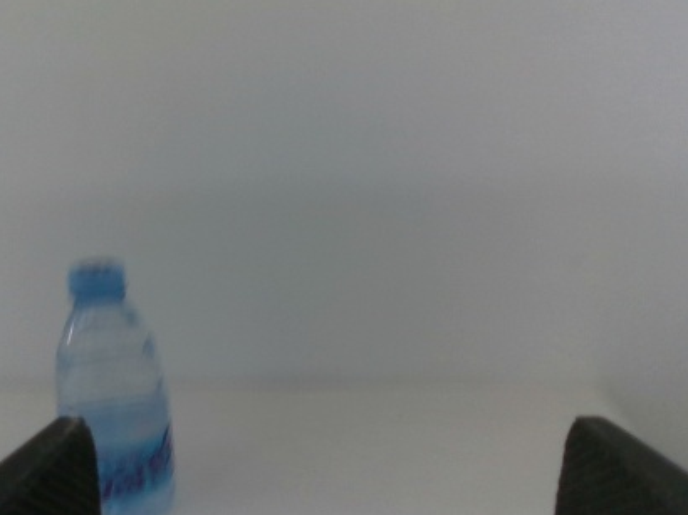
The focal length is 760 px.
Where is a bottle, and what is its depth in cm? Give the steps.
Pixel: (133, 462)
Opposite edges: (58, 405), (163, 382)
Size in pixels = sqrt((163 - 58)^2 + (405 - 382)^2) = 107 px
Real size: about 6.1 cm
Depth = focal length * real size / size in pixels = 760 * 6.1 / 107 = 43.3 cm
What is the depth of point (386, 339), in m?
0.636
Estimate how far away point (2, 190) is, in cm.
61.4
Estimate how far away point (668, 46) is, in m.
0.547
